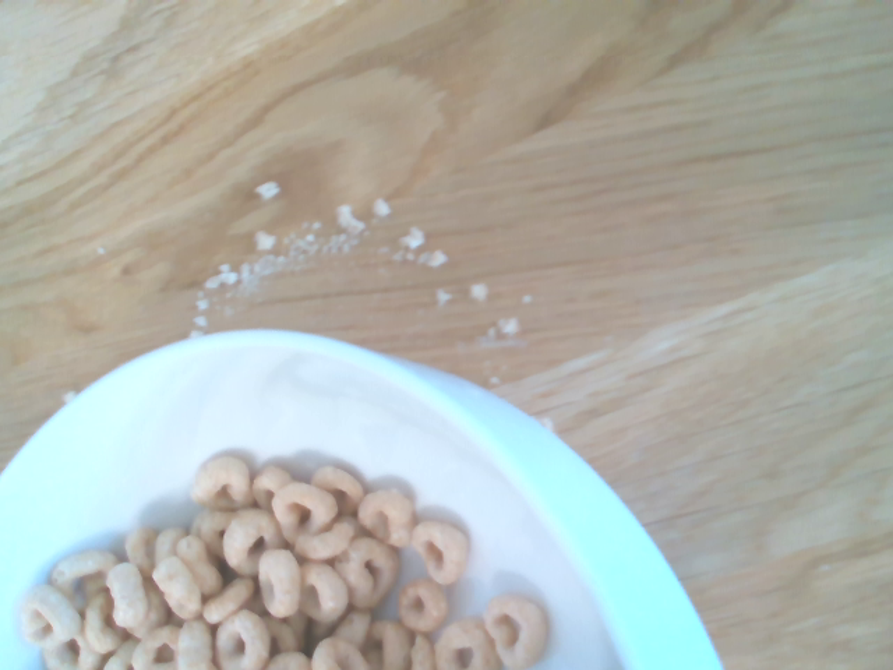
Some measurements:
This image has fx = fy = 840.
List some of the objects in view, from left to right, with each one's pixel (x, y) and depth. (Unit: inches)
- cereal ring: [250, 533], 6.7 in
- cereal ring: [279, 574], 6.5 in
- cereal ring: [324, 598], 6.6 in
- cereal ring: [369, 567], 6.8 in
- cereal ring: [423, 607], 6.7 in

